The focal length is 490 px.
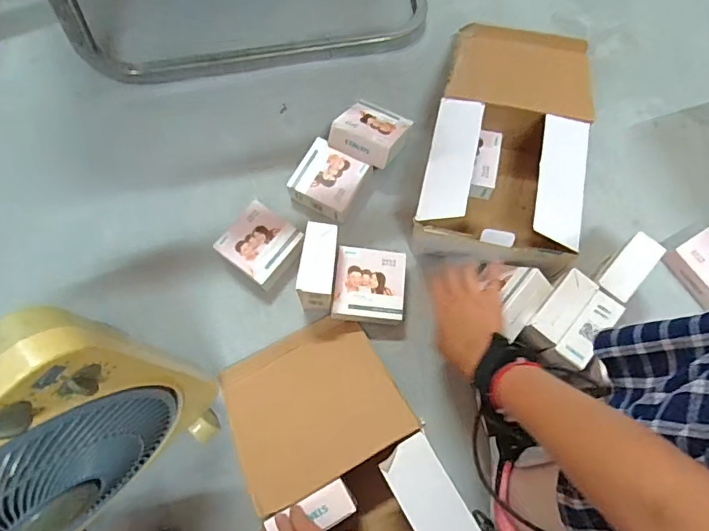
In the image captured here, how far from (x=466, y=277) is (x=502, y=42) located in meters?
0.437

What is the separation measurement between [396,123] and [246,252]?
11.64 inches

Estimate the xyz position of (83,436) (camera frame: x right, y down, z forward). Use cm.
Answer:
(-23.5, 14.8, 42.0)

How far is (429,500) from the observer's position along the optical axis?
1.668ft

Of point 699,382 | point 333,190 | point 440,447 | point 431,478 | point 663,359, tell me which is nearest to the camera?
point 699,382

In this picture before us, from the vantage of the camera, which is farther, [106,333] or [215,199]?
[215,199]

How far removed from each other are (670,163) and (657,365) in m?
0.444

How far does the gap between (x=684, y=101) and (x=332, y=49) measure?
0.574m

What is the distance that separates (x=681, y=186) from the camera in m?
0.727

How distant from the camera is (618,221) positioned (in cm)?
71.4

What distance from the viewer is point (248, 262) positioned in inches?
26.45

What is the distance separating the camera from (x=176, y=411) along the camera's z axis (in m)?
0.546

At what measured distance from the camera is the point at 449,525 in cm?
50.0

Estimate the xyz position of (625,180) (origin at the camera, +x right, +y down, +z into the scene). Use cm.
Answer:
(40.8, -12.9, 73.2)

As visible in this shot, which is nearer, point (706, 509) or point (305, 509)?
point (706, 509)

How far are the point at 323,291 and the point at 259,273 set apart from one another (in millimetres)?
115

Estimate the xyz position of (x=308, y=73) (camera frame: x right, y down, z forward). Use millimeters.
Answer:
(-77, -318, 802)

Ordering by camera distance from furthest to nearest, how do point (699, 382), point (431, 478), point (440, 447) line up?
point (440, 447)
point (431, 478)
point (699, 382)

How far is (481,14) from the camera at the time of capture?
2.832 feet

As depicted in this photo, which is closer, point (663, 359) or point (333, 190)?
point (663, 359)

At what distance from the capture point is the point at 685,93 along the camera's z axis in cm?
77.6

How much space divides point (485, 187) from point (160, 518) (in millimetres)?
628

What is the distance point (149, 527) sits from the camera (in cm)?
61.3
